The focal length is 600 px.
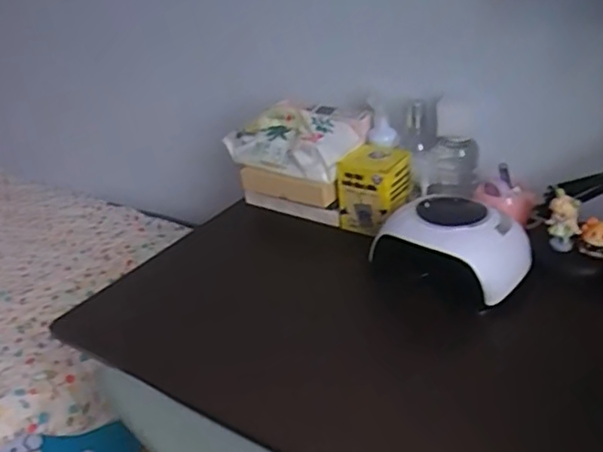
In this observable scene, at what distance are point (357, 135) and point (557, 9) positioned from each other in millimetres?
364

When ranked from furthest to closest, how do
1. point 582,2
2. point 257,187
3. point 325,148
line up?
point 257,187 → point 325,148 → point 582,2

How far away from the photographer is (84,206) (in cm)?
165.7

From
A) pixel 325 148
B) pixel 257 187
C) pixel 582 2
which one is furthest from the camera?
pixel 257 187

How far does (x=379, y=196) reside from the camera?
0.976m

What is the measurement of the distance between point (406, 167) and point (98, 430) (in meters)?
0.722

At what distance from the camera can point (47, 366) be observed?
3.515 ft

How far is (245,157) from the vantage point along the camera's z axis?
1.110m

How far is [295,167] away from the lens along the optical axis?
1032 millimetres

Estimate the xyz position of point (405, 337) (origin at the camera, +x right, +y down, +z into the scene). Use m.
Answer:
(0.157, 0.170, 0.911)

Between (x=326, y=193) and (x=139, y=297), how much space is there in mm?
355

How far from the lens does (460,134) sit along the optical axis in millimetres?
980

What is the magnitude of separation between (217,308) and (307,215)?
234 millimetres

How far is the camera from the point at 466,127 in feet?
3.213

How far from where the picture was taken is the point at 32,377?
105.5cm

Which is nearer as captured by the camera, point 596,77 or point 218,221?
point 596,77

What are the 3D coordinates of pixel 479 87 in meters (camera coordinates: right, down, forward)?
(0.280, -0.218, 0.943)

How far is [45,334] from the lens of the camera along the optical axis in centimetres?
114.6

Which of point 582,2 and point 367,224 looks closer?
point 582,2

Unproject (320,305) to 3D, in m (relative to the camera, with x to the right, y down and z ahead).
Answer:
(0.031, 0.129, 0.977)

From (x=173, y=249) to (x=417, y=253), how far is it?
16.37 inches

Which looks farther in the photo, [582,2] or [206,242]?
[206,242]

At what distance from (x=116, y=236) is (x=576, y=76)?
1101 mm
